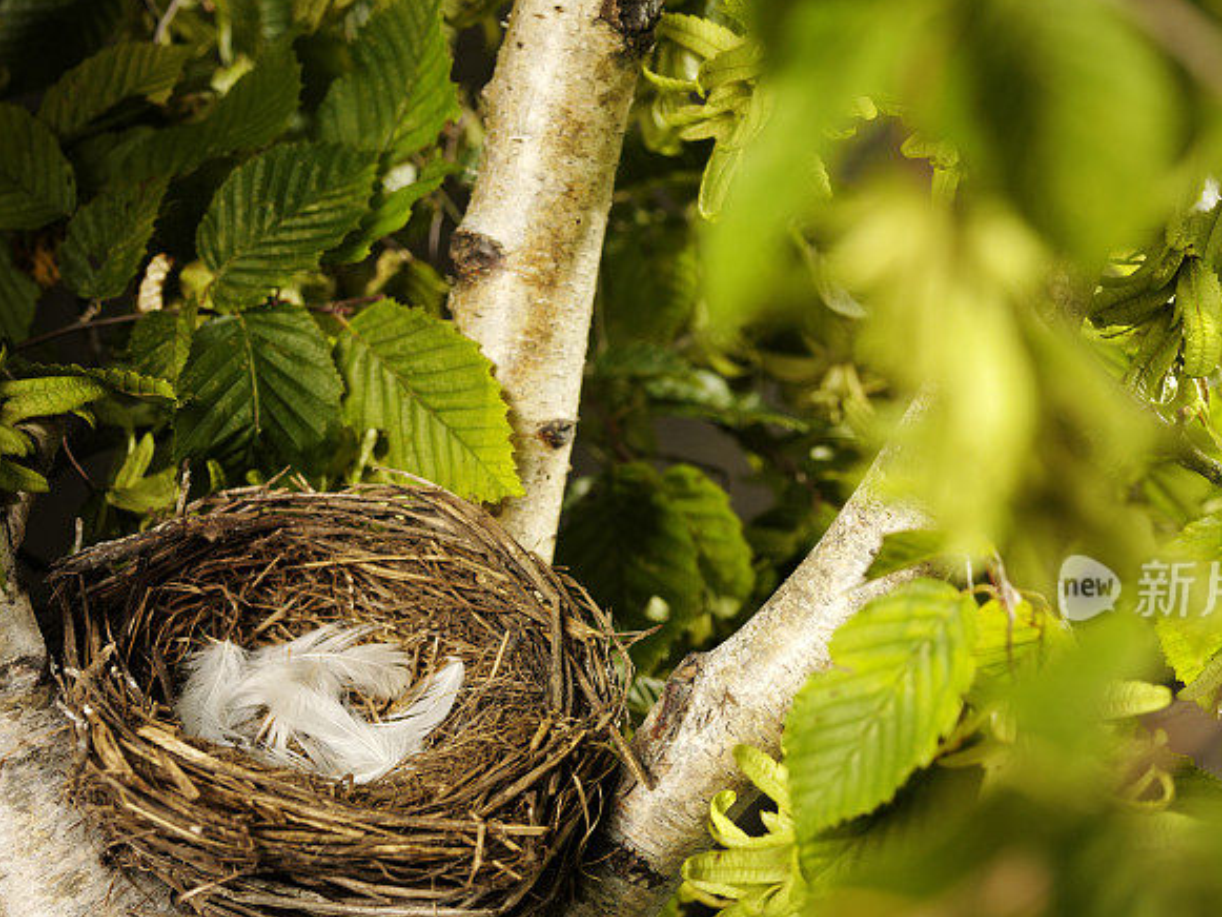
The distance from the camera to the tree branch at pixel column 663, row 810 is 27.9cm.
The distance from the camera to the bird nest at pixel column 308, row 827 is 27.4cm.
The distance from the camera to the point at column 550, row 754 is 29.4cm.
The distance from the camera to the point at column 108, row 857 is 26.9cm.
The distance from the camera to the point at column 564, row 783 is 29.4cm.
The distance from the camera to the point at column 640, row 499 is 40.1cm.
